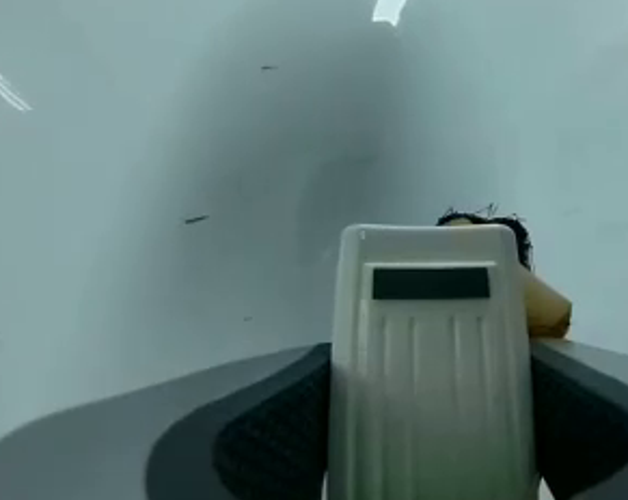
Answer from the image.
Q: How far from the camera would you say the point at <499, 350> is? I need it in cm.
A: ~7.2 cm
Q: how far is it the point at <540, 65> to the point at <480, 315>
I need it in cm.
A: ~32.4 cm
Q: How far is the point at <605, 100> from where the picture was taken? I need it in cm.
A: ~23.7 cm
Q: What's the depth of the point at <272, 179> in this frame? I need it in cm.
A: ~25.5 cm
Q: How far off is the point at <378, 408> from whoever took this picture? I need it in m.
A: ~0.077 m
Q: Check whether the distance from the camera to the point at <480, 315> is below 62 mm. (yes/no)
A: no
